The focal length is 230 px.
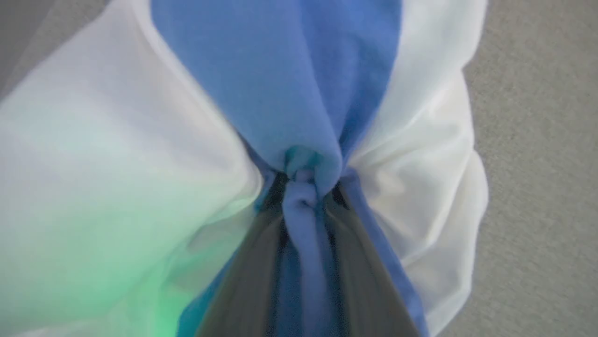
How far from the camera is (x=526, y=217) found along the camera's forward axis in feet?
0.339

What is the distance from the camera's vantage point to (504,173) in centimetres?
10.4

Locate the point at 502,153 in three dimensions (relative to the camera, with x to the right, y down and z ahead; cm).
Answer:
(9.7, -0.3, 10.4)

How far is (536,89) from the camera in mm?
105

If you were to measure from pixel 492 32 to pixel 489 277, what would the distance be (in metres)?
0.118

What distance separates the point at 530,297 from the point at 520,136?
79 millimetres

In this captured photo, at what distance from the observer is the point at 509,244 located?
10.3 cm

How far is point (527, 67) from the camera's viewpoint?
10.5 cm

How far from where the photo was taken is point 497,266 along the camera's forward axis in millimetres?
104

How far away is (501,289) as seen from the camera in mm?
103

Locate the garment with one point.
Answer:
(289, 79)

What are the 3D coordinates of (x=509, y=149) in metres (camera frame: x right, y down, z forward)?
(0.101, -0.005, 0.104)

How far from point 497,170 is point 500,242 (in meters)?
0.034

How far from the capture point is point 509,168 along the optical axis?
0.104 m
